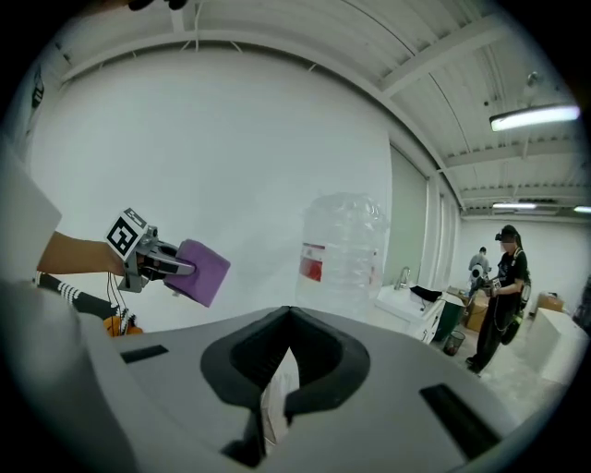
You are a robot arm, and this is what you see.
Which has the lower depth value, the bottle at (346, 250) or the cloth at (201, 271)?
cloth
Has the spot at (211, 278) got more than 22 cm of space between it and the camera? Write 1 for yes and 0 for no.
1
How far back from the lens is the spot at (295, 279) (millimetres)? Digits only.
803
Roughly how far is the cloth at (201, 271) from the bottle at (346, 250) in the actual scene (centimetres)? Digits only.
34.8
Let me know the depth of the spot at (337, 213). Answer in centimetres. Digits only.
36.7
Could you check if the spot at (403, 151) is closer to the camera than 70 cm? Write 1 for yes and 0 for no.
0
